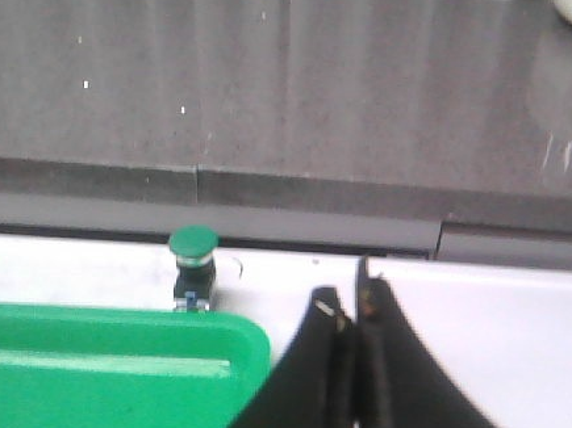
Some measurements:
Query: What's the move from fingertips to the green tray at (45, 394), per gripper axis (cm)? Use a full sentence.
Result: The hand-frame displacement from the fingertips to the green tray is 21.5 cm left, 25.1 cm down and 27.6 cm forward.
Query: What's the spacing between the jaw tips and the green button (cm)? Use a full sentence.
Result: The green button is located 41.3 cm from the end effector's fingertips.
